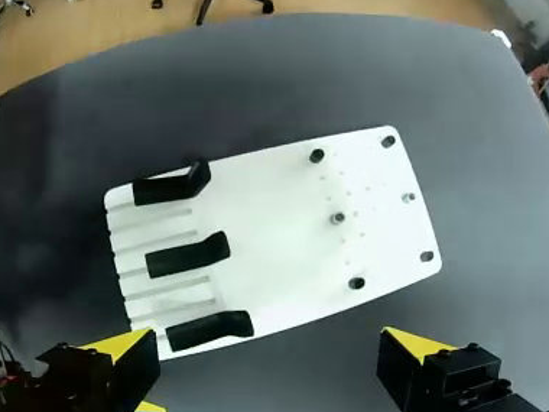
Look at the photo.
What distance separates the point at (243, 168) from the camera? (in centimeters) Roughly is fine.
27 cm

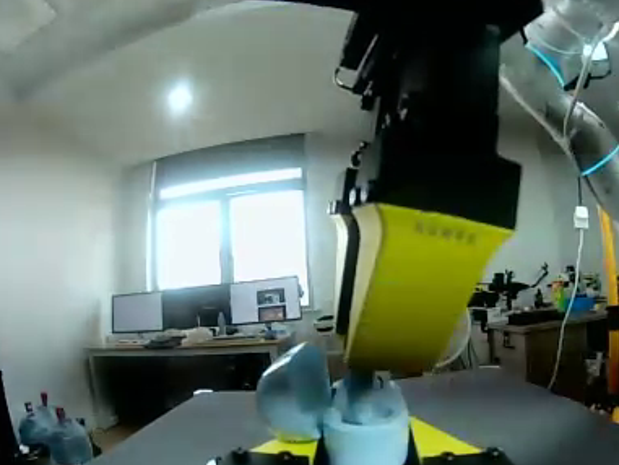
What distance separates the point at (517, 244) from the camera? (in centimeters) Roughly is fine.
255 cm

